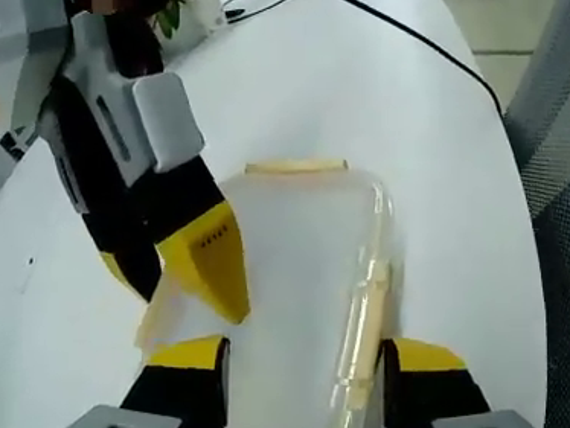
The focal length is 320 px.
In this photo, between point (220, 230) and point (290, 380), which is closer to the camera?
point (220, 230)

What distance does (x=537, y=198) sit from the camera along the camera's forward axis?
0.698 ft

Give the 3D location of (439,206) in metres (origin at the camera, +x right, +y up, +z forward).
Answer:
(0.110, 0.004, 0.213)

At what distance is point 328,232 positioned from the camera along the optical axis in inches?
9.24

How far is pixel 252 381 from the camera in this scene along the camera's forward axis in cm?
18.7

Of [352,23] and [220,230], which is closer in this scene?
[220,230]

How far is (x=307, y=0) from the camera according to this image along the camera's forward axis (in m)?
0.593

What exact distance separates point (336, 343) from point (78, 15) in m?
0.207

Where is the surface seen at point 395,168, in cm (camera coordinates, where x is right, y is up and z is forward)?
(8.8, 3.6, 24.7)

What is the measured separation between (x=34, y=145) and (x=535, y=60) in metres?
1.186

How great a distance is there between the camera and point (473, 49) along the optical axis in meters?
1.577

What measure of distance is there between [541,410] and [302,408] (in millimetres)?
141

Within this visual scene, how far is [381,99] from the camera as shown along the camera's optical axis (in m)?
0.304

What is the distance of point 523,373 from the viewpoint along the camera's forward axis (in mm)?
128

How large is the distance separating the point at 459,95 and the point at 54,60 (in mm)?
324

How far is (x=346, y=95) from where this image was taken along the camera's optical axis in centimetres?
32.8

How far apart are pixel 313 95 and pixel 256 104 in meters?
0.073

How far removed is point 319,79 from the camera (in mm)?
365

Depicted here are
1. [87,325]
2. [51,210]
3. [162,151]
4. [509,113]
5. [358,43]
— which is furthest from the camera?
[51,210]

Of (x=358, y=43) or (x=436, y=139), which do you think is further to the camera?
(x=358, y=43)

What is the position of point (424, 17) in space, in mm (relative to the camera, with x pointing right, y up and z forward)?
(209, 297, 391)

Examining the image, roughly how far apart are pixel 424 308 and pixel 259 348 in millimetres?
107

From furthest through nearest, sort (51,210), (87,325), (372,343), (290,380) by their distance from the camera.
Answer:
(51,210), (87,325), (290,380), (372,343)
